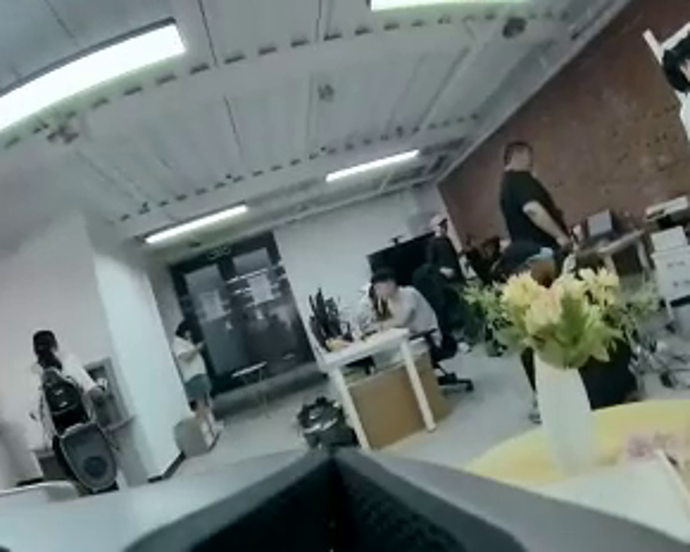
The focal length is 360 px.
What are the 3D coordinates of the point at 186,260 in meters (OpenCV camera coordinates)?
(-2.228, -0.217, 4.736)

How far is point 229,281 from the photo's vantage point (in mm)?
4766

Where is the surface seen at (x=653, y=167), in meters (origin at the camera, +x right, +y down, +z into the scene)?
(2.744, -0.951, 2.530)

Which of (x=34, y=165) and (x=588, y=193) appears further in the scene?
(x=588, y=193)

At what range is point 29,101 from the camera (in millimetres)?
1258

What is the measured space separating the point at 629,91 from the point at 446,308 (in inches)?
102.21

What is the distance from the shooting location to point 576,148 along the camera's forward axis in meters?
3.285

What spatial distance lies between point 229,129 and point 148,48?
1738 mm

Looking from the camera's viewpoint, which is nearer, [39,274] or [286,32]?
[286,32]

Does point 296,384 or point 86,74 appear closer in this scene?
point 86,74

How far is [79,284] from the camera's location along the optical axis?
3.069m

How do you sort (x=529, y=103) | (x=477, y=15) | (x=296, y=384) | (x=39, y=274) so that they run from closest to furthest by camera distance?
1. (x=477, y=15)
2. (x=39, y=274)
3. (x=529, y=103)
4. (x=296, y=384)

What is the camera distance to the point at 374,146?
4.505 metres

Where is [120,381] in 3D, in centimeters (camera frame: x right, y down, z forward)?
(-216.6, 103.3, 300.9)

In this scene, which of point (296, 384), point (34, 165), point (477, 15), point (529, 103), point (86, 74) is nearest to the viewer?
point (86, 74)

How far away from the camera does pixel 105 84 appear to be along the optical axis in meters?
1.871

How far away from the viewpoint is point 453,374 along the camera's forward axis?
305.0cm

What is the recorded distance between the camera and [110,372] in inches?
117.56

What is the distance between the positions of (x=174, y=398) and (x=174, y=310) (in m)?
1.226

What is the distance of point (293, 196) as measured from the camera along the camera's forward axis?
4580mm

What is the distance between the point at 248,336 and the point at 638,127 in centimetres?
499.4

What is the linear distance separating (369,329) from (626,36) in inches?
135.00

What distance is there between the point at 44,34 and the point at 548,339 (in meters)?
2.447
